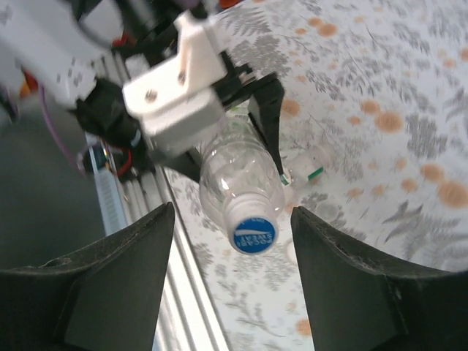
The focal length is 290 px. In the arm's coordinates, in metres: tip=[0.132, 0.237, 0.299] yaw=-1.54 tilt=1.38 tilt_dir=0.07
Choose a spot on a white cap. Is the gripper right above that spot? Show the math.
White cap: at (251, 224)
Where the gripper would land: (236, 218)
Error right in the image ≈ 0.008 m
Error up in the image ≈ -0.003 m
Image right, in the arm's axes = (cos(yaw), sin(yaw)) = (cos(-1.54), sin(-1.54)) = (0.031, -1.000)
Image up, in the arm's axes = (-sin(yaw), cos(yaw)) = (1.000, 0.031)
Move = error right · image right + error up · image up = 0.008 · (0.031, -1.000) + (-0.003) · (1.000, 0.031) = (-0.003, -0.008) m
Goal = tip + move = (0.132, 0.237) + (-0.003, -0.008) = (0.129, 0.229) m
Length of the move = √((-0.003)² + (-0.008)²) = 0.009 m
Lined up (within 0.02 m)? 0.009 < 0.02, so yes
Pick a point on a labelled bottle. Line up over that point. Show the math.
Labelled bottle: at (241, 188)
Where the gripper would land: (236, 218)
Error right in the image ≈ 0.001 m
Error up in the image ≈ 0.025 m
Image right, in the arm's axes = (cos(yaw), sin(yaw)) = (cos(-1.54), sin(-1.54)) = (0.031, -1.000)
Image up, in the arm's axes = (-sin(yaw), cos(yaw)) = (1.000, 0.031)
Move = error right · image right + error up · image up = 0.001 · (0.031, -1.000) + 0.025 · (1.000, 0.031) = (0.025, 0.000) m
Goal = tip + move = (0.132, 0.237) + (0.025, 0.000) = (0.157, 0.237) m
Length of the move = √(0.025² + 0.000²) = 0.025 m
Lined up already (within 0.02 m)? 0.025 ≥ 0.02, so no
